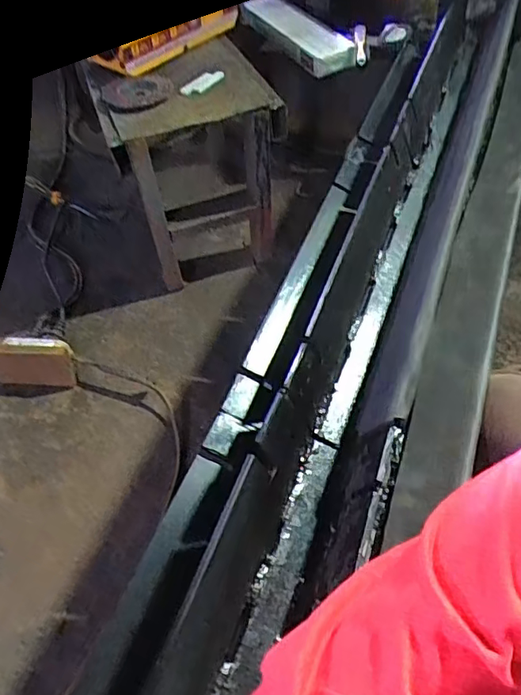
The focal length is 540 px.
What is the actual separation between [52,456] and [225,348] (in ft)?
0.990

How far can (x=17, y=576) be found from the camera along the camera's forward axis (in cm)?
65.2

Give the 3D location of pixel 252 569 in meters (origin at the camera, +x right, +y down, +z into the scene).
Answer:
(-0.005, 0.153, 0.372)

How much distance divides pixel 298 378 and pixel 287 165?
0.754 meters

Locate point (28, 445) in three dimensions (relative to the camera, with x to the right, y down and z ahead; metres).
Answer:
(-0.329, 0.139, 0.766)

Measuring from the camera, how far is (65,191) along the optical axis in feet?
3.684

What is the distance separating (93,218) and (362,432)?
0.800 metres

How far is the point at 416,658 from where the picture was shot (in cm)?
22.0

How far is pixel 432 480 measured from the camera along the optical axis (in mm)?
423

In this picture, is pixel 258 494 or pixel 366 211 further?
pixel 366 211

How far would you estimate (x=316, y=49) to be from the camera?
0.905 meters

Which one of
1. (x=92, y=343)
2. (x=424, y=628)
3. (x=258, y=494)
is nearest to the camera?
(x=424, y=628)

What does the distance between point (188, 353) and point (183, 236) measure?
8.85 inches

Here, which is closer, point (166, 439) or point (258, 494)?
point (258, 494)

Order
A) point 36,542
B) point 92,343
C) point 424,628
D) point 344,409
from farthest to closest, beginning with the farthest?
point 92,343
point 36,542
point 344,409
point 424,628

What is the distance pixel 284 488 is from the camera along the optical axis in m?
0.401

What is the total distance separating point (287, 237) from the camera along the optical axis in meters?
0.977

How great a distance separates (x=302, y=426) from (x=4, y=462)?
0.517 metres

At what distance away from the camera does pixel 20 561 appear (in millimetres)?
664

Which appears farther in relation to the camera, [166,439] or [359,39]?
[359,39]

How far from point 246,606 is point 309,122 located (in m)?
0.966

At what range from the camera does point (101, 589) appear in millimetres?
635

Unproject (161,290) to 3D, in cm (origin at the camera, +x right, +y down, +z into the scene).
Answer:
(-16.8, -9.7, 92.1)
